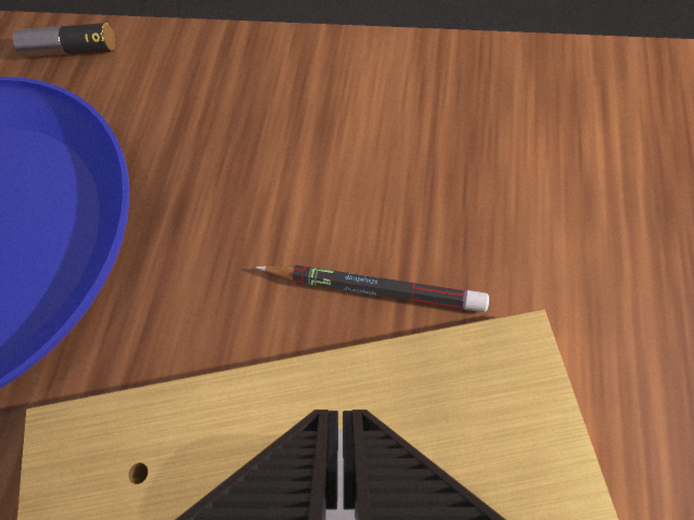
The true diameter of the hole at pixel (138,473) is 0.3in.
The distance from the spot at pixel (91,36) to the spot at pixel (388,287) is 8.2in.
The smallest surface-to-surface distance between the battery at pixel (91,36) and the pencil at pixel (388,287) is 6.2in.
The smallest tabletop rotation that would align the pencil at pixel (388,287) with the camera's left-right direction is 11°.
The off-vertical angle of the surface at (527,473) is 90°.
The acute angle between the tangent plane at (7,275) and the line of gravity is 90°.
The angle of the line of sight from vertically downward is 25°.
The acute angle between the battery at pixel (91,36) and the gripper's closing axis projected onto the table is 0°.
